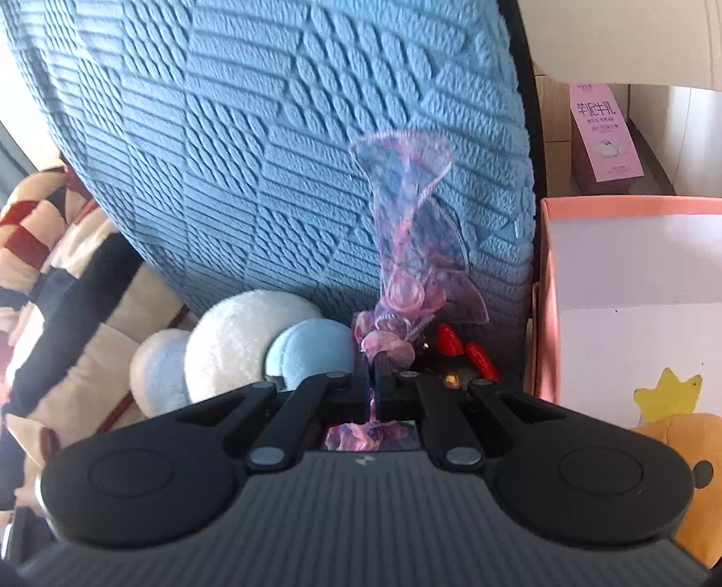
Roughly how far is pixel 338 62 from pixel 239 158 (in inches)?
3.45

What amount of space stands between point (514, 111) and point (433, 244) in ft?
0.25

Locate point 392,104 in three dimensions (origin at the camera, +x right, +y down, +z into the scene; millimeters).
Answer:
(11, -71, 121)

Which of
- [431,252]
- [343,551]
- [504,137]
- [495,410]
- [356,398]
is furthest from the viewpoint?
[431,252]

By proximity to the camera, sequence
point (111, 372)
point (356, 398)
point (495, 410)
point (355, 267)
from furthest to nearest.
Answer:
point (111, 372), point (355, 267), point (356, 398), point (495, 410)

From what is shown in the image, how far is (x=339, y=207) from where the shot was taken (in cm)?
17.8

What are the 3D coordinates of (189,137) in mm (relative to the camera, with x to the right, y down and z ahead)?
(-109, -88, 172)

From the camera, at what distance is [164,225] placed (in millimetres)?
252

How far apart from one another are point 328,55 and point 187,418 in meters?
0.14

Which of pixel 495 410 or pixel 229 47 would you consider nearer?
pixel 495 410

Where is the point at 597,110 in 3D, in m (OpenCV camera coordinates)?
(0.597, -0.438, 0.622)

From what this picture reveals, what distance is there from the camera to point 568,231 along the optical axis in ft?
0.58

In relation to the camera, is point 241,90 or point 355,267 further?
point 355,267

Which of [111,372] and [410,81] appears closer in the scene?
[410,81]

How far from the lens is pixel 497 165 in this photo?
127 mm

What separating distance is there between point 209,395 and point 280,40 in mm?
214

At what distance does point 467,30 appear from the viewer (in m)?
0.09

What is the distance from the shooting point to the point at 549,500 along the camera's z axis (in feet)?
0.13

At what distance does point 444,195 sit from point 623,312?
0.20 m

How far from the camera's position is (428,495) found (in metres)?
0.05

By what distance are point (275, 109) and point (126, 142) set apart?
0.486ft

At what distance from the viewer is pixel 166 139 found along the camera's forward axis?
0.18 meters

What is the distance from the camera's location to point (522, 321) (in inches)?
7.81
